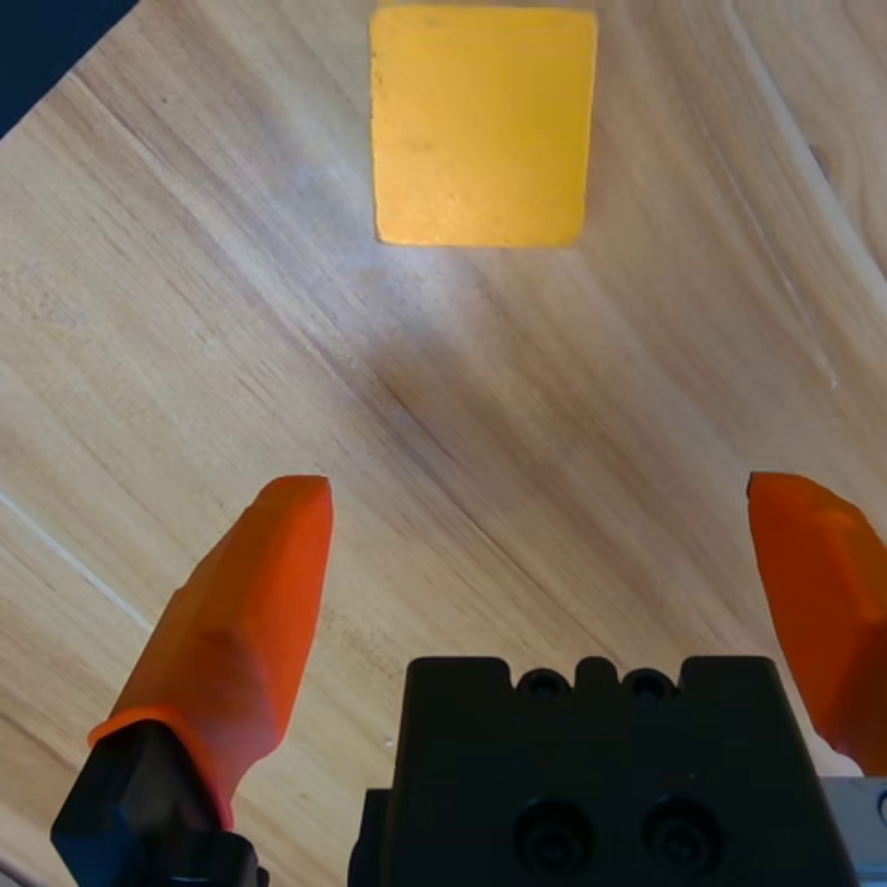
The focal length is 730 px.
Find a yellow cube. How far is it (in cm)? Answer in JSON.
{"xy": [479, 87], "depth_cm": 12.3}
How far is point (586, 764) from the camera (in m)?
0.070
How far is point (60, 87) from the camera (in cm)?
15.8
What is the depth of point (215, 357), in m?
0.182
